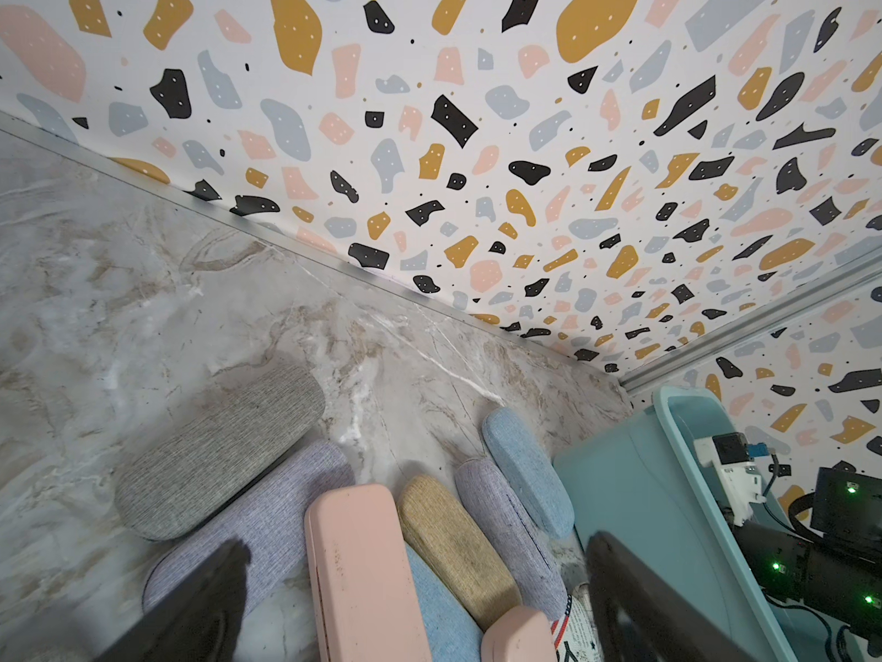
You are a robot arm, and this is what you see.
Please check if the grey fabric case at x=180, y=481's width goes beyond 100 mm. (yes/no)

no

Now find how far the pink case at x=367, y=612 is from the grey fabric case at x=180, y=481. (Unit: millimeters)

148 mm

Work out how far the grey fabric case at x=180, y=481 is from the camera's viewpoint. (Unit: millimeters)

242 mm

